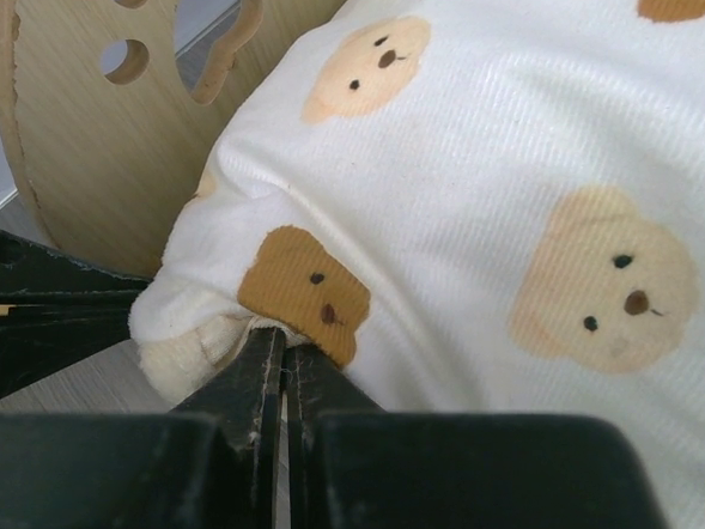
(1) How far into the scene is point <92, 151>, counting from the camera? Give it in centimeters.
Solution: 16.8
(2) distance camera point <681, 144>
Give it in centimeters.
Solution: 9.9
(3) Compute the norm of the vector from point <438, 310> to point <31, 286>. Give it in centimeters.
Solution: 10.0
